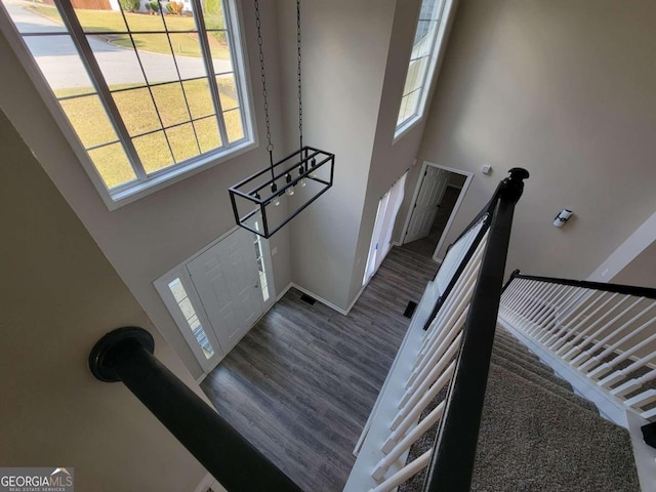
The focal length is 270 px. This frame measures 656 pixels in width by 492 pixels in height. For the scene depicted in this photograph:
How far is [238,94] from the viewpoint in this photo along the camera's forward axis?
2.73 metres

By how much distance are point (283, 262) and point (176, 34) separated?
3178 mm

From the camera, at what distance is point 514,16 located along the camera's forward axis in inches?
138

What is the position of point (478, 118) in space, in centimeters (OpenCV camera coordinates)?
(238, -202, 426)

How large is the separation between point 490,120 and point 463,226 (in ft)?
6.30

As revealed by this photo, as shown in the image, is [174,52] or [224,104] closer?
[174,52]

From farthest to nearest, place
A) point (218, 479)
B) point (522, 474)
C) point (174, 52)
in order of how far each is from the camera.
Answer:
point (174, 52) → point (522, 474) → point (218, 479)

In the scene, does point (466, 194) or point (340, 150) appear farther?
point (466, 194)

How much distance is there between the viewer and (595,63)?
3271 mm

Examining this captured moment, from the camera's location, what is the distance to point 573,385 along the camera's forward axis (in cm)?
211

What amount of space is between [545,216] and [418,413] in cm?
471

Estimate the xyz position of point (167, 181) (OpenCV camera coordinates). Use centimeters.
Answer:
(-137, -55, 229)

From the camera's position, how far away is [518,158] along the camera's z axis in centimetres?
419

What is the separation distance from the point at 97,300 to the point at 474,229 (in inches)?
103

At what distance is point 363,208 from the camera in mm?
3439

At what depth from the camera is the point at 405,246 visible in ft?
20.4

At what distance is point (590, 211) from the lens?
12.9 feet

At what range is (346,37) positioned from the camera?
257 centimetres

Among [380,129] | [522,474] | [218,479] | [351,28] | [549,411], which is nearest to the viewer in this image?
[218,479]

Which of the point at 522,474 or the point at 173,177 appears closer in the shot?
the point at 522,474

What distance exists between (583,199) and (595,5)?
7.68 ft

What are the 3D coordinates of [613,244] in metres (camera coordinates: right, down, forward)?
(4.14, -0.02, 3.89)

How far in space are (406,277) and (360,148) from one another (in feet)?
10.7
